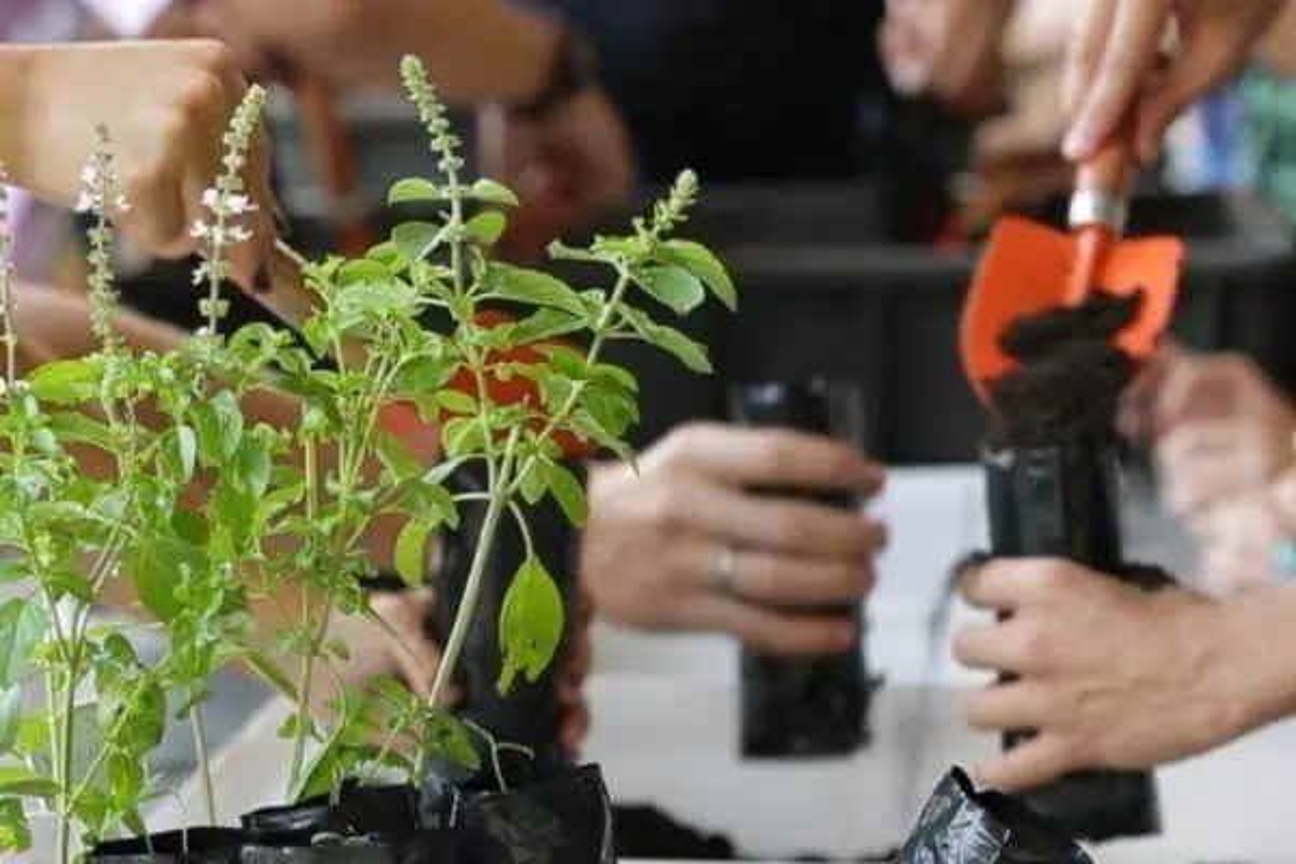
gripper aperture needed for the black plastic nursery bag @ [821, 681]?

0.05 m.

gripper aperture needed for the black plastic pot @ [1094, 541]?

0.06 m.

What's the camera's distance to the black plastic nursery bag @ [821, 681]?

1.44 m.

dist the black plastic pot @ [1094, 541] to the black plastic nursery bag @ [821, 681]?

0.20 m.

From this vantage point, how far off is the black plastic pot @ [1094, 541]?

1.27 m.

